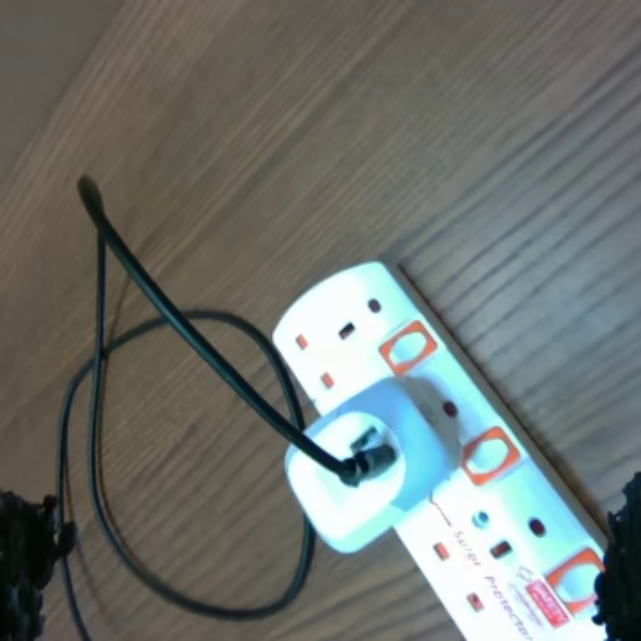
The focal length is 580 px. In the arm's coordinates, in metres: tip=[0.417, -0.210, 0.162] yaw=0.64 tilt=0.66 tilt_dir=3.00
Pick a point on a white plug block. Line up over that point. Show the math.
White plug block: at (344, 506)
Where the gripper would land: (530, 408)
Gap right in the image ≈ -0.058 m
Gap up in the image ≈ -0.036 m
Image right, in the arm's axes = (cos(yaw), sin(yaw)) = (cos(0.64), sin(0.64)) = (0.802, 0.597)
Image up, in the arm's axes = (-sin(yaw), cos(yaw)) = (-0.597, 0.802)
Move = gap right · image right + gap up · image up = -0.058 · (0.802, 0.597) + (-0.036) · (-0.597, 0.802) = (-0.025, -0.063) m
Target = tip + move = (0.417, -0.210) + (-0.025, -0.063) = (0.392, -0.273) m
Length of the move = √((-0.025)² + (-0.063)²) = 0.068 m
Lined up already (within 0.02 m)? 0.068 ≥ 0.02, so no
